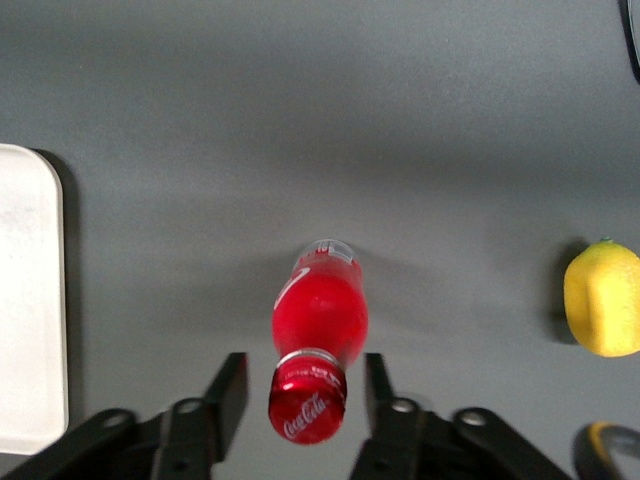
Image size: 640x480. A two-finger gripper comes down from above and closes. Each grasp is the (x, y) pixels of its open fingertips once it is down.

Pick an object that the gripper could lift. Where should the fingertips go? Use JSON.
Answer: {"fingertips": [[250, 361], [370, 374]]}

